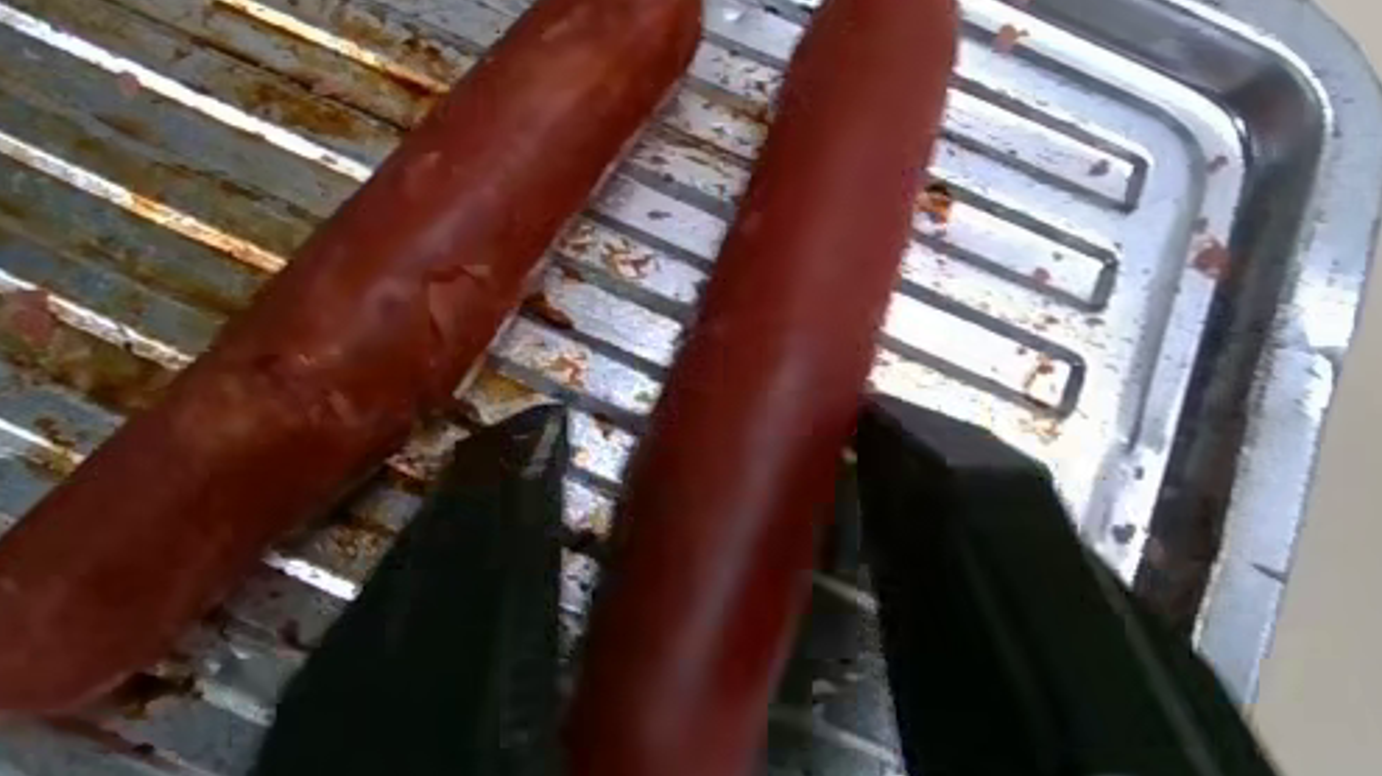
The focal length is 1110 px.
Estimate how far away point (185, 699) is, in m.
0.099
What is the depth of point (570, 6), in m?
0.113
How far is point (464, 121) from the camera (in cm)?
10.7
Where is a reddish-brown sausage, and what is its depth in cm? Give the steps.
Location: (372, 325)
Edges: (262, 289), (407, 433)
Size in the image = √((407 − 262)² + (433 − 289)²) = 204 px
Actual size ≈ 1.9 cm
Distance = focal length × actual size / size in the image = 1110 × 1.9 / 204 = 10.3 cm
